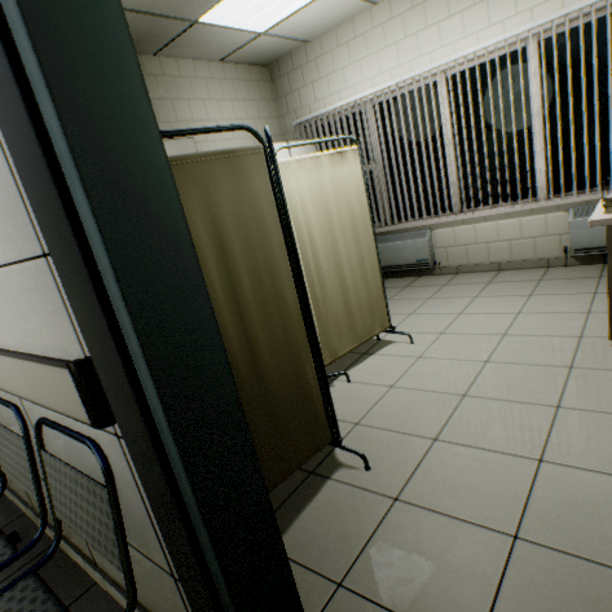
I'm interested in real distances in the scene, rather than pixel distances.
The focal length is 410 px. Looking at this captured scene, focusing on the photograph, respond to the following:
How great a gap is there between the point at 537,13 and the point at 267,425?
4.76 metres

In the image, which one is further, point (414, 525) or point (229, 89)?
point (229, 89)

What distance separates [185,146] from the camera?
14.3ft

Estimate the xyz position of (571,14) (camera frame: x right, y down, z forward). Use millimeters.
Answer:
(2442, -2691, 4100)

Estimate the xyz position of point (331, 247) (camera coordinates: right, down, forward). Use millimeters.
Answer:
(188, -440, 3203)

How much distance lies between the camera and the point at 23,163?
786mm

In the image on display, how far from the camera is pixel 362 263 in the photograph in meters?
3.43

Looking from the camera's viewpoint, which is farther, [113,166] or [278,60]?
[278,60]

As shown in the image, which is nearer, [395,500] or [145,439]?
[145,439]

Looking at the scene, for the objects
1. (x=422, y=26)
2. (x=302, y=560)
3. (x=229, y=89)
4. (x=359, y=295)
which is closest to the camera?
(x=302, y=560)

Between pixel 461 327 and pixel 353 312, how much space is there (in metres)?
1.07

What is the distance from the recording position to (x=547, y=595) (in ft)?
4.59

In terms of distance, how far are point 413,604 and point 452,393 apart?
1.48 metres

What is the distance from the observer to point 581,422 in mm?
2210

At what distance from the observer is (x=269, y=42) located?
5205 mm

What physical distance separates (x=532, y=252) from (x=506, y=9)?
2.49 meters

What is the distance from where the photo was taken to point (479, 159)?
512 centimetres

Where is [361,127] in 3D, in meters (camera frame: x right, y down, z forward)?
(0.74, -2.43, 5.81)

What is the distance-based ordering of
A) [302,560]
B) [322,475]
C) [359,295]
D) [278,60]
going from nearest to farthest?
[302,560] → [322,475] → [359,295] → [278,60]

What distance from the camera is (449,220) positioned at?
5271mm

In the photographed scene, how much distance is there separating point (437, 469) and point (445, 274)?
390cm

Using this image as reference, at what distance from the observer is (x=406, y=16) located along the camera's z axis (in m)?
4.90

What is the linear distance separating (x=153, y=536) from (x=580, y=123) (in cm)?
528
